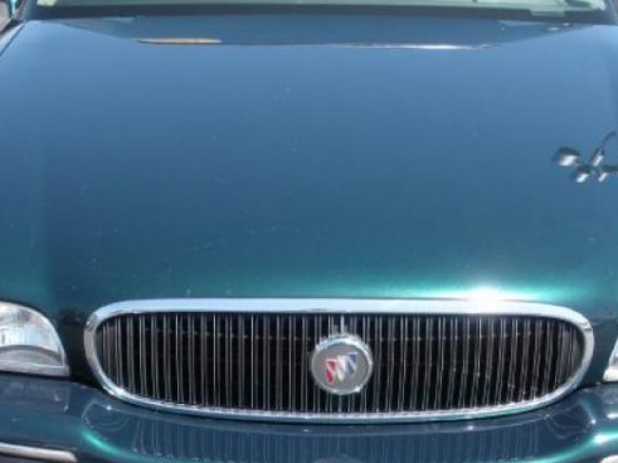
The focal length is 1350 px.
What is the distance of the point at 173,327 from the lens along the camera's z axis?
2.52 m

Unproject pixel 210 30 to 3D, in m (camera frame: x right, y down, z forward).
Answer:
(-0.27, -0.55, 3.70)

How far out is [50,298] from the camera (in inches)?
100

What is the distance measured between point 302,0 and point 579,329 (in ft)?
5.60

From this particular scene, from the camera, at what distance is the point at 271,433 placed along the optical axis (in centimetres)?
251

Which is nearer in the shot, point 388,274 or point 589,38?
point 388,274

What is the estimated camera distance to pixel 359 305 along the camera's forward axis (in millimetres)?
2486

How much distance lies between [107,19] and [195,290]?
1563 millimetres

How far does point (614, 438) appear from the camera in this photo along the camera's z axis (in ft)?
8.14

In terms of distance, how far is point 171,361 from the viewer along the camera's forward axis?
2534 mm

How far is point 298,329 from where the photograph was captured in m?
2.50

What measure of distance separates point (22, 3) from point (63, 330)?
1873 mm

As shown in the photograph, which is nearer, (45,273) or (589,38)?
(45,273)

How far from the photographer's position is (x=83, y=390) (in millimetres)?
2564

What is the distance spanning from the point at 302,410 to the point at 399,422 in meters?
0.18

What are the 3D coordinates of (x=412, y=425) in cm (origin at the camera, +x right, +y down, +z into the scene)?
(19, 36, 253)

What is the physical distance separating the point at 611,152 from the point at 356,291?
79cm

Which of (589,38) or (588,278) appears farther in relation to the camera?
(589,38)

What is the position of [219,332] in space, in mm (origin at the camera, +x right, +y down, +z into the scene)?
(-166, 189, 2511)

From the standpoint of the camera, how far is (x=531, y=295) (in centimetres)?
252

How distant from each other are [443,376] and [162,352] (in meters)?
0.53
